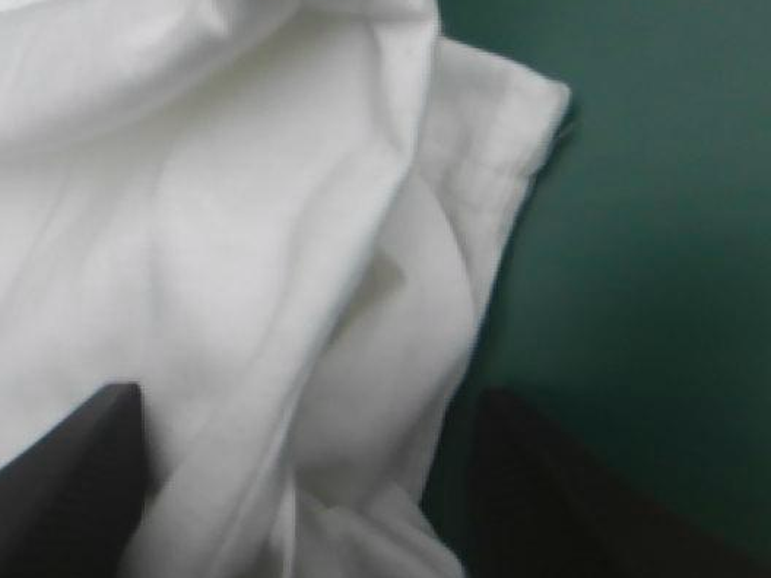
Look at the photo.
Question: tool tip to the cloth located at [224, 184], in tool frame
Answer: 1.7 centimeters to the left, 3.5 centimeters up, 3.3 centimeters forward.

